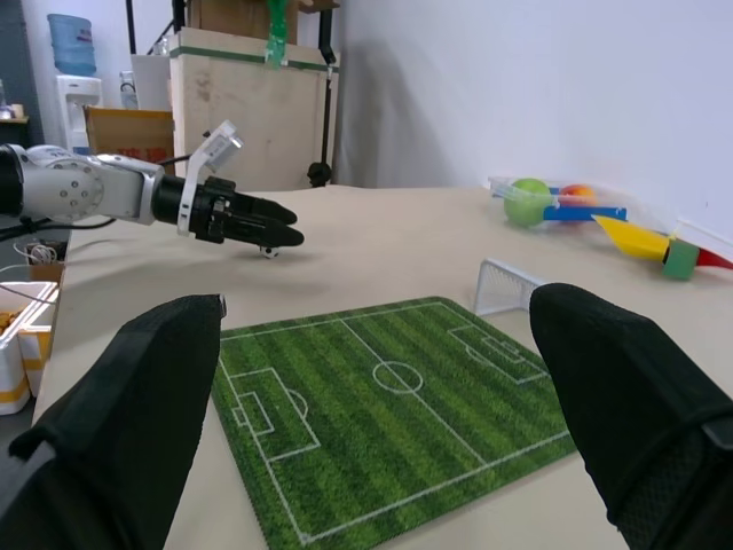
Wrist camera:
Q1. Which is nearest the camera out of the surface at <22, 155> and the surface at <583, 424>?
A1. The surface at <583, 424>.

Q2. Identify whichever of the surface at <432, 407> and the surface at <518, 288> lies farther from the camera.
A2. The surface at <518, 288>.

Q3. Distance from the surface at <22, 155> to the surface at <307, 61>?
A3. Approximately 107.1 cm.

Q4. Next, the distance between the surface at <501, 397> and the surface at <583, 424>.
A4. Approximately 22.0 cm.

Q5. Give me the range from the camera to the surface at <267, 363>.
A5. Approximately 30.2 cm.

